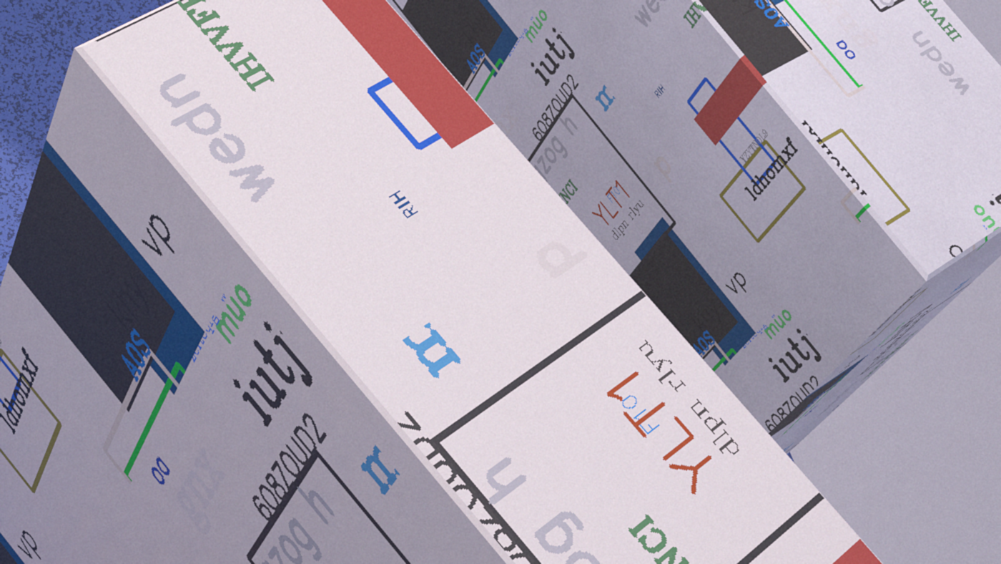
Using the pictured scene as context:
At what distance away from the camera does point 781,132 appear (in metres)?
0.411

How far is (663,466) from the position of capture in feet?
1.108

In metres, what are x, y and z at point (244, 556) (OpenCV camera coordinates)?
(-0.048, 0.052, 0.383)

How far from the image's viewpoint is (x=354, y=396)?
0.328 metres

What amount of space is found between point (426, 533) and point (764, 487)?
0.058 metres

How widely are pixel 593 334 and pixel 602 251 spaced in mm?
17

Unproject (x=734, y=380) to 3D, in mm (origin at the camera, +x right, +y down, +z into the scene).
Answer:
(52, 22, 454)

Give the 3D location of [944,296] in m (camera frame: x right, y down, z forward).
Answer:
(0.099, 0.003, 0.454)

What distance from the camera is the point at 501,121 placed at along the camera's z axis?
0.478 metres

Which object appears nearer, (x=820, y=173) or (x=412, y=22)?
(x=820, y=173)

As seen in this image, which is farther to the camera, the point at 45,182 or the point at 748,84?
the point at 748,84

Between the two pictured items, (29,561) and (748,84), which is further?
(29,561)

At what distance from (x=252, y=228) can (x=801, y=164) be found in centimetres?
12.9

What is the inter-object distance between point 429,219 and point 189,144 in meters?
0.042

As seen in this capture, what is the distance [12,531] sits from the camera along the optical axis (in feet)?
1.507

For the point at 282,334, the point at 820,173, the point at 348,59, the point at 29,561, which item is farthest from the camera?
the point at 29,561

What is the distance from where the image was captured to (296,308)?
328 mm

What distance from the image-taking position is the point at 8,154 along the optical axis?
2.243 feet

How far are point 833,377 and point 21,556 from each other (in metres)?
0.187

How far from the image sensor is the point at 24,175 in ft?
2.236

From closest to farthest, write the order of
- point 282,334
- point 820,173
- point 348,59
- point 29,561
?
point 282,334
point 348,59
point 820,173
point 29,561

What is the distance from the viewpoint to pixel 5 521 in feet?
1.507

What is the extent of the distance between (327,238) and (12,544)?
0.165 m
